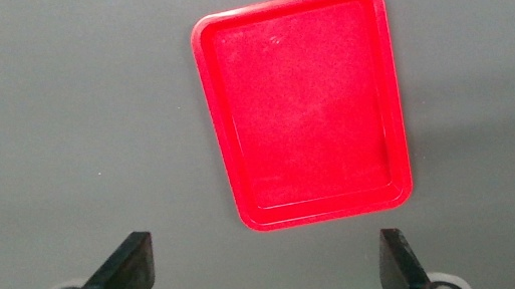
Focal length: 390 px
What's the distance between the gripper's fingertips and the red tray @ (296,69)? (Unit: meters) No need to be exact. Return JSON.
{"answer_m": 0.41}
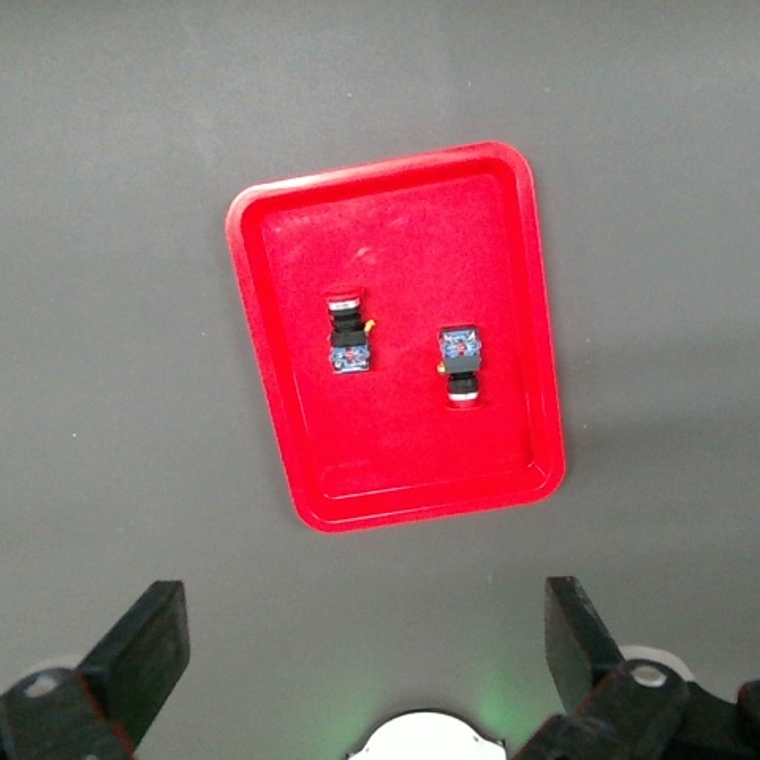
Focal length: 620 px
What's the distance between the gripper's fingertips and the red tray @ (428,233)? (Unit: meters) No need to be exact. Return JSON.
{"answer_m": 0.43}
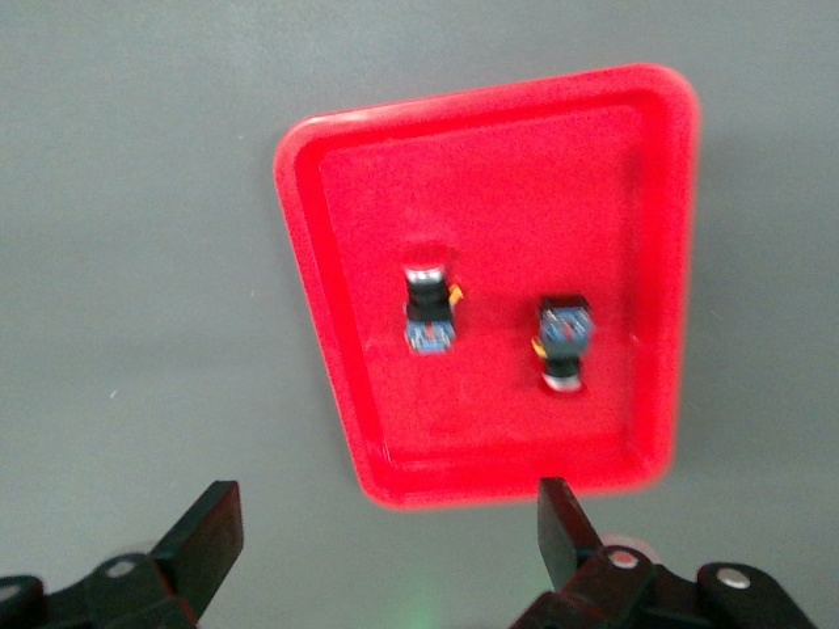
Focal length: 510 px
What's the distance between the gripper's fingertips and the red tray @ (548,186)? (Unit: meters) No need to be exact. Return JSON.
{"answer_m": 0.25}
